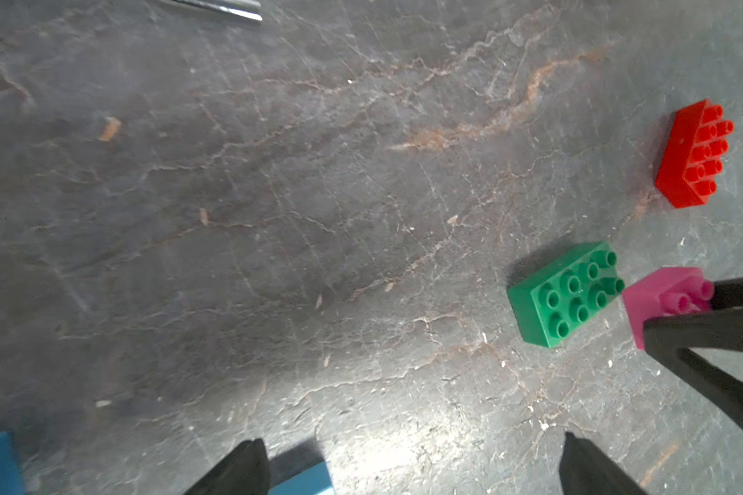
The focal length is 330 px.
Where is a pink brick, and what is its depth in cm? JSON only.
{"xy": [676, 290], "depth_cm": 16.4}
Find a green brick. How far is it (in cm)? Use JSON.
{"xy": [560, 297], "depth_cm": 17.3}
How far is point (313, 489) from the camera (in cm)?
12.9
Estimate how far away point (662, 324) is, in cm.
15.9
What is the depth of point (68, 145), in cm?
11.2
